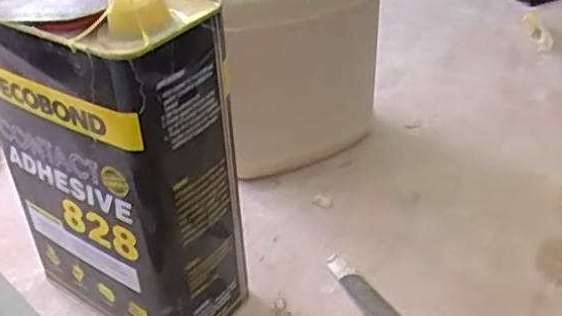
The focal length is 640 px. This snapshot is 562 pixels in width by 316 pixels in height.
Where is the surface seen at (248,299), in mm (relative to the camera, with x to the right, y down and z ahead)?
(-26, 111, 511)

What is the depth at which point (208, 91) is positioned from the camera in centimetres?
38.8

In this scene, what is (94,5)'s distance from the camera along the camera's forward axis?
1.254ft

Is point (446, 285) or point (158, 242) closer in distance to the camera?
point (158, 242)

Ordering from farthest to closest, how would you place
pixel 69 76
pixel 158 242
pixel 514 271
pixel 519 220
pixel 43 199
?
pixel 519 220
pixel 514 271
pixel 43 199
pixel 158 242
pixel 69 76

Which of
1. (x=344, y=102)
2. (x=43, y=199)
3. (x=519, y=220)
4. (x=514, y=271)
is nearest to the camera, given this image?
(x=43, y=199)

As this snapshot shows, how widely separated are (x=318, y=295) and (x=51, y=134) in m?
0.244

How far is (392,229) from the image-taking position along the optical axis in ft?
1.914

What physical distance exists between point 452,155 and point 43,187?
41.2 cm

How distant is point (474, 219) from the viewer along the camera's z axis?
58.4 cm

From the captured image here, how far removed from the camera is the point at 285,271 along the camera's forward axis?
54.7cm

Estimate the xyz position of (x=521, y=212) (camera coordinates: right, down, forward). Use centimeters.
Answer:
(21.7, 4.9, 58.5)

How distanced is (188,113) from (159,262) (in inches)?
4.25

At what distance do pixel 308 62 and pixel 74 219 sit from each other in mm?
267

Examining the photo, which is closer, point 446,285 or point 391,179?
point 446,285

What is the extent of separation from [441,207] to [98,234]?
0.329m

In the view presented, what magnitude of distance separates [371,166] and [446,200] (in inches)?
3.48

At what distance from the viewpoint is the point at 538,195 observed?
0.603 m

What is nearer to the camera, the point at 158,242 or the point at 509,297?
the point at 158,242

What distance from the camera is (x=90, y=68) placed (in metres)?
0.346

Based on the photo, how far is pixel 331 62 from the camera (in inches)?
23.91

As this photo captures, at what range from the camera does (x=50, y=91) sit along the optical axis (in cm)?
37.6

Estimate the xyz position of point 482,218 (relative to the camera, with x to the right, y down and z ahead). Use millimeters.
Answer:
(182, 54, 585)
